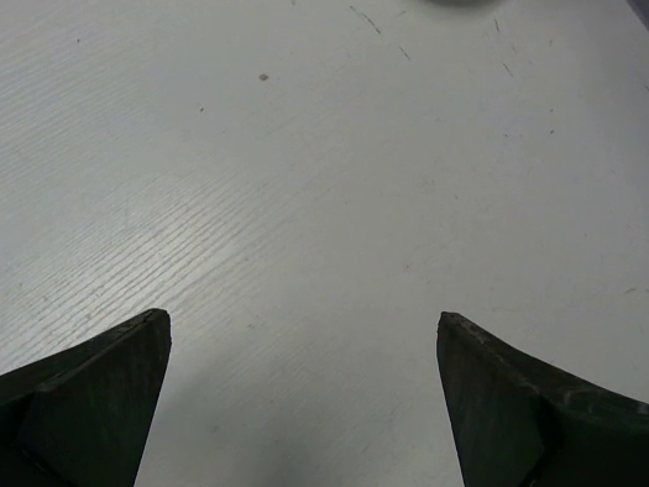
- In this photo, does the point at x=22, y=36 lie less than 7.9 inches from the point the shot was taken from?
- no
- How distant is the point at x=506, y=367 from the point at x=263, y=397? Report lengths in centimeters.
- 25.4 centimeters
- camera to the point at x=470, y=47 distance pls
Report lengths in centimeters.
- 44.2 centimeters
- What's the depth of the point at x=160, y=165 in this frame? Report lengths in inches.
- 13.2 inches
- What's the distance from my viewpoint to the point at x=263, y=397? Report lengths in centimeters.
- 32.4 centimeters
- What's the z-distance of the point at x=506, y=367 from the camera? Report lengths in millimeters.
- 95 millimeters
